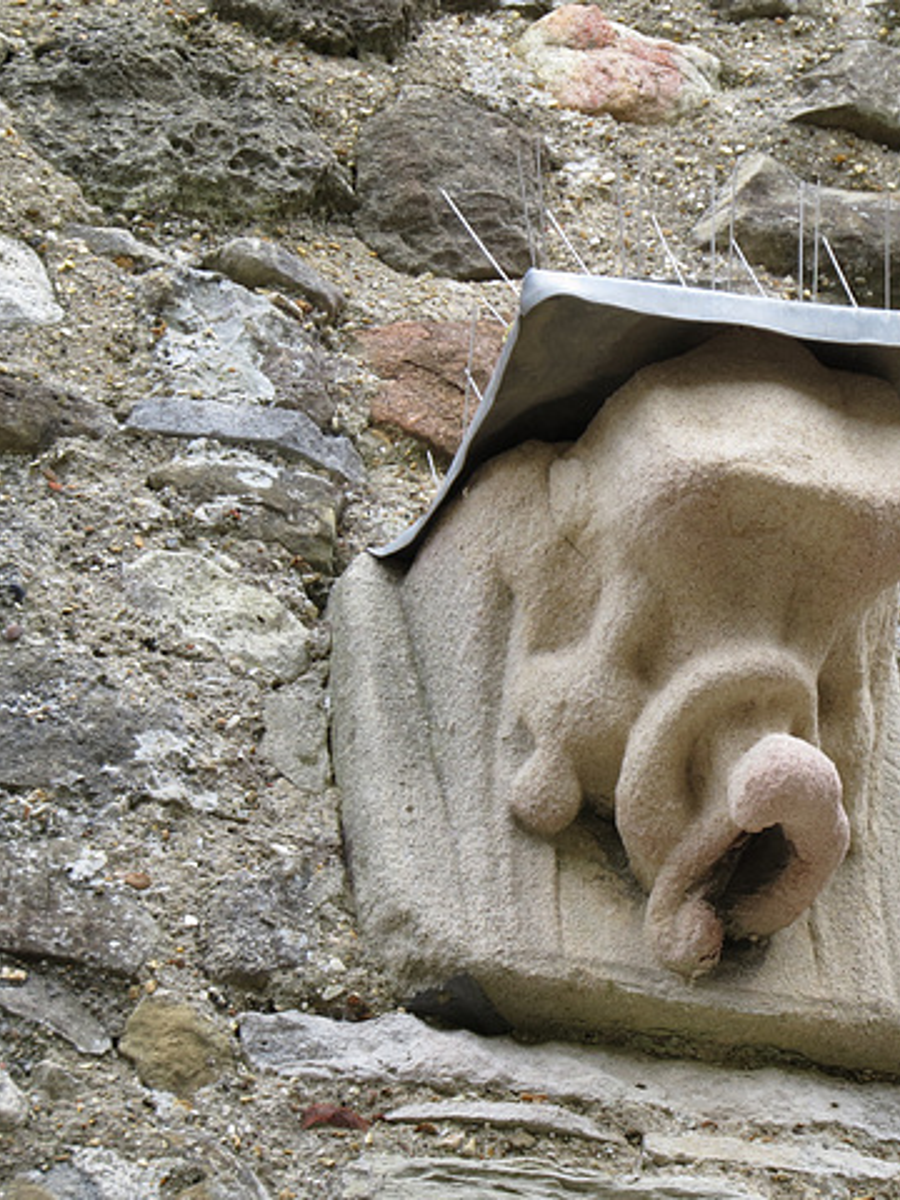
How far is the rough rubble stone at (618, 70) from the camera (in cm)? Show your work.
Edges: (523, 32), (704, 106)
True size ≈ 33.0 cm
Size in the image = √((704 - 523)² + (106 - 32)²) = 196 px
Focal length ≈ 2180 px
Depth = focal length × true size / size in the image = 2180 × 33.0 / 196 = 367.0 cm
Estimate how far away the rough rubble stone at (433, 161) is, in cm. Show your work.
Edges: (451, 92), (452, 278)
True size ≈ 28.2 cm
Size in the image = √((452 - 451)² + (278 - 92)²) = 186 px
Depth = focal length × true size / size in the image = 2180 × 28.2 / 186 = 330.5 cm
